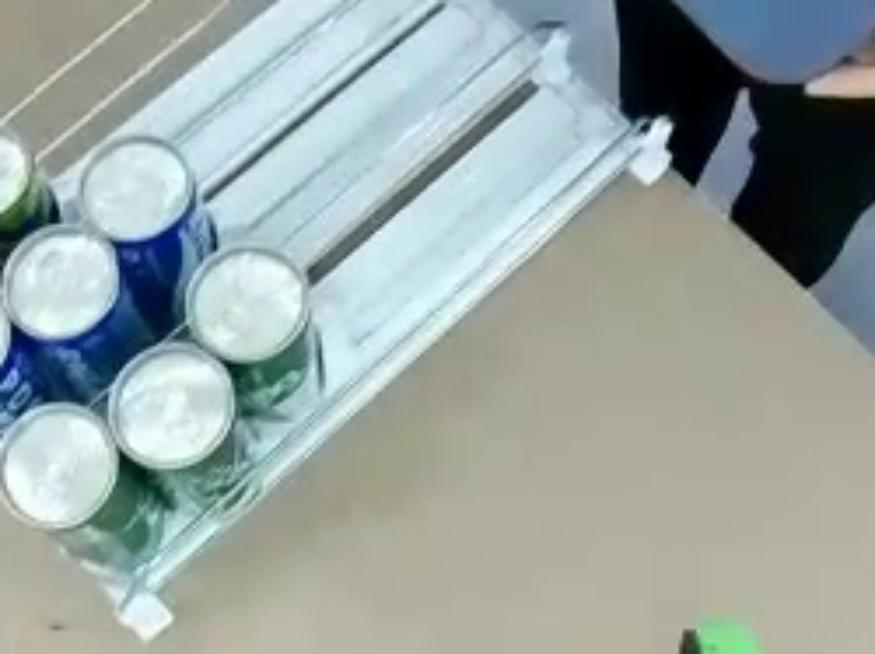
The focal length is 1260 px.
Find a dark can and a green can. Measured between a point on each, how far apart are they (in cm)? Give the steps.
Dark can: at (141, 204), depth ≈ 54.1 cm
Green can: at (250, 302), depth ≈ 52.3 cm
Offset across the image ≈ 6.4 cm
Depth offset = 54.1 - 52.3 = 1.8 cm
Total distance = sqrt(offset across the image^2 + depth offset^2) = sqrt(6.4^2 + 1.8^2) = 6.6 cm
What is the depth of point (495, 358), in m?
0.652
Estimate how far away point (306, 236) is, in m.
0.677
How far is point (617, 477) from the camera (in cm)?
62.7
